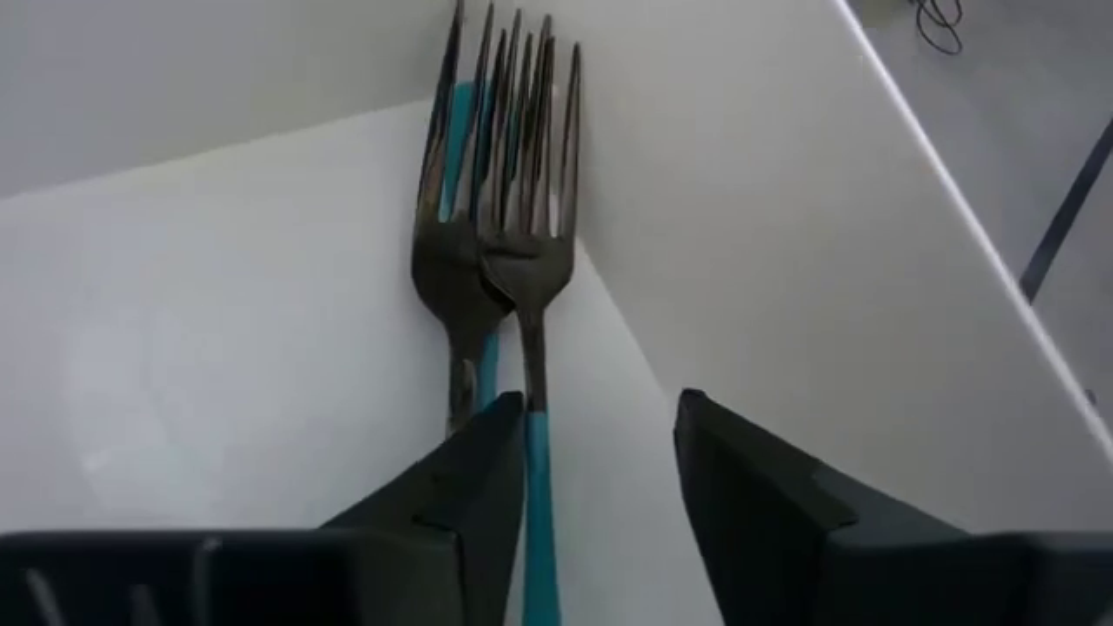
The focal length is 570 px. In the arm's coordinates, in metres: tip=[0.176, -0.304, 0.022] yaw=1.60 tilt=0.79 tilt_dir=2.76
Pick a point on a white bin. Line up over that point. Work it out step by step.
White bin: at (228, 348)
Spot straight below the gripper: (561, 429)
Offset right in the image ≈ -0.071 m
Offset up in the image ≈ 0.011 m
Image right, in the arm's axes = (cos(yaw), sin(yaw)) = (cos(1.60), sin(1.60)) = (-0.029, 1.000)
Image up, in the arm's axes = (-sin(yaw), cos(yaw)) = (-1.000, -0.029)
Move = offset right × image right + offset up × image up = -0.071 × (-0.029, 1.000) + 0.011 × (-1.000, -0.029) = (-0.009, -0.071) m
Target = tip + move = (0.176, -0.304) + (-0.009, -0.071) = (0.167, -0.375) m
Length of the move = √((-0.009)² + (-0.071)²) = 0.072 m
Lined up already (within 0.02 m)? 0.072 ≥ 0.02, so no
